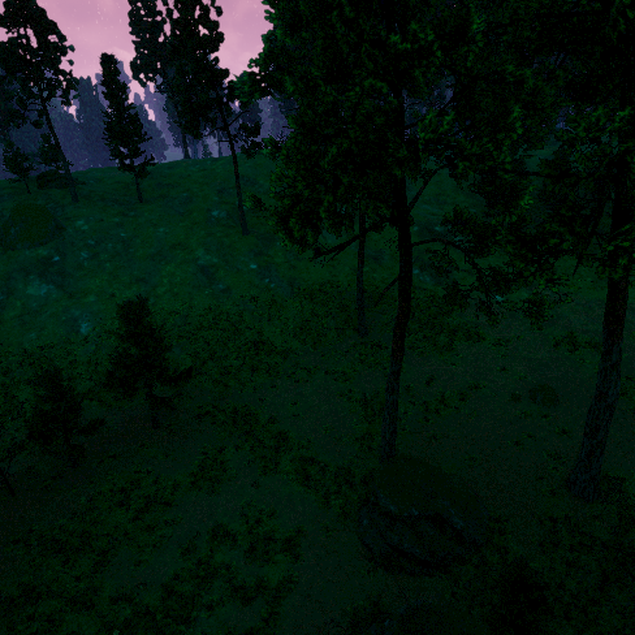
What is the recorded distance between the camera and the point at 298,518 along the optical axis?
842 inches

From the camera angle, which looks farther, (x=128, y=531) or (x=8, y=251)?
(x=8, y=251)

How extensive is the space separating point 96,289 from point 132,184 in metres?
25.0

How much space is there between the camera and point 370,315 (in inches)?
1459

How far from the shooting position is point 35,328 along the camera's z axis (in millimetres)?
35440

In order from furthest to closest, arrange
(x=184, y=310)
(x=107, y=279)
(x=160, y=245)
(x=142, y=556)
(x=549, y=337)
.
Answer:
(x=160, y=245) > (x=107, y=279) > (x=184, y=310) > (x=549, y=337) > (x=142, y=556)

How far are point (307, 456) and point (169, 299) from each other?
21742 millimetres

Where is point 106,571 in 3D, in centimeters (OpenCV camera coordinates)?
(-913, 1095, 1925)

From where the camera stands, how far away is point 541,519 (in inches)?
786

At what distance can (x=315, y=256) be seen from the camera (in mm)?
15457

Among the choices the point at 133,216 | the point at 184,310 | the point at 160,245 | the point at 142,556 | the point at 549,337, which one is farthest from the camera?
the point at 133,216

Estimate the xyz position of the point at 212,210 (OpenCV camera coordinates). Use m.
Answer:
(-13.02, -13.56, 51.73)

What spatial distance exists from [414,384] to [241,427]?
1199cm

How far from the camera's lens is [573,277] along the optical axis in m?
38.7

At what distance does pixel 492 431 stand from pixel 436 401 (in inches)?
154

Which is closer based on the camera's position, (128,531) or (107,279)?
(128,531)

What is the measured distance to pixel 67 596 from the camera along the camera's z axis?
60.4 ft

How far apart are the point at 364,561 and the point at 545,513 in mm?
8996

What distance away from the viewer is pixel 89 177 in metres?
58.8

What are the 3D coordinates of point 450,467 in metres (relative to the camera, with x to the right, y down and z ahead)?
(7.41, 8.22, 23.40)

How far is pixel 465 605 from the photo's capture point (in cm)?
1703

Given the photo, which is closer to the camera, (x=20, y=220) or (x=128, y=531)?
(x=128, y=531)

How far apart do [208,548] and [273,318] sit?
2069cm
